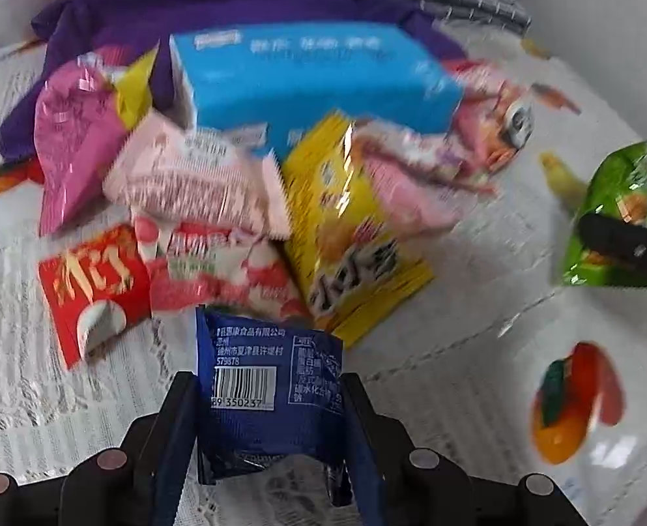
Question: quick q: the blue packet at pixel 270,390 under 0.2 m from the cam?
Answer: yes

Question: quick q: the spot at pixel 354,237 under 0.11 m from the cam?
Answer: no

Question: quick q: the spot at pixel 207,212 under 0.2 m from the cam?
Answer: yes

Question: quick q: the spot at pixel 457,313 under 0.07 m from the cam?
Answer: no

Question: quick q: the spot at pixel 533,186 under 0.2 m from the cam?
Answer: no

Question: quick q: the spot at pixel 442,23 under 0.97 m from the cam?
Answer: yes

